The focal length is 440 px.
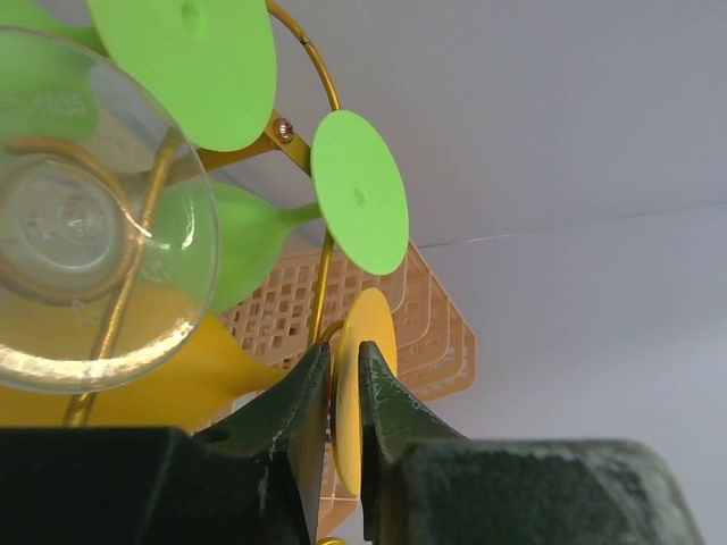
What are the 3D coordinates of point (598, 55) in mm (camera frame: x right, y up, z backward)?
(228, 221, -435)

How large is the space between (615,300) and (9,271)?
2.609ft

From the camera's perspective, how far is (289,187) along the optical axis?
0.667 meters

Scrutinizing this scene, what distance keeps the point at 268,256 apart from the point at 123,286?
142 mm

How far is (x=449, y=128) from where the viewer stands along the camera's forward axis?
0.549 meters

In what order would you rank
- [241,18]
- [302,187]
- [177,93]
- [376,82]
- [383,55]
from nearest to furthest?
[177,93] → [241,18] → [383,55] → [376,82] → [302,187]

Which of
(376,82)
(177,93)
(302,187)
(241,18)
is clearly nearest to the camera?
(177,93)

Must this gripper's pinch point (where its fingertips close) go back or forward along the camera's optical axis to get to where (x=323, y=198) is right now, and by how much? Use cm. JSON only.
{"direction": "forward", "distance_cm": 2.2}

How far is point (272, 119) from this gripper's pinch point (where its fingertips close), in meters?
0.086

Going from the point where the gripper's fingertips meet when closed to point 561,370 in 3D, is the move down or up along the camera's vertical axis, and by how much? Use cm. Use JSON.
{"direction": "down", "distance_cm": 13.0}

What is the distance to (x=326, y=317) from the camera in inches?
18.04

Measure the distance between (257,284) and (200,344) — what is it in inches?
2.27

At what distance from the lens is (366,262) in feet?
0.615

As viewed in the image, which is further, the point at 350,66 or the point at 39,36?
the point at 350,66

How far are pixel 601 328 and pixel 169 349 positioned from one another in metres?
0.751

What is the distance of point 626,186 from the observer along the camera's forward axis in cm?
65.8

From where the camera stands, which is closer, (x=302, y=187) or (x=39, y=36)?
(x=39, y=36)

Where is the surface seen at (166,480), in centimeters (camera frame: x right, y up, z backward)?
(-1.6, -1.6, -3.4)

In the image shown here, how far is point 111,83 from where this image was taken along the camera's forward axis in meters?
0.095

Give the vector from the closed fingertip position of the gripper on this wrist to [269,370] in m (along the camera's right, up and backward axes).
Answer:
(-0.035, -0.016, -0.043)

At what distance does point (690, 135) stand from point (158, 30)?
2.101 feet

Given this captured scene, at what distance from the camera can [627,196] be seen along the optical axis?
2.238 feet

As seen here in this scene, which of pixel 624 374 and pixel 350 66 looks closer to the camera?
pixel 350 66

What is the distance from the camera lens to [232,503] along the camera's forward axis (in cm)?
4.8

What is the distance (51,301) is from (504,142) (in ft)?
1.880

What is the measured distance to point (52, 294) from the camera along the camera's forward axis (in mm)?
80

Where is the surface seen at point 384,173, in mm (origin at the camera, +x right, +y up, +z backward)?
(7, 50, -214)
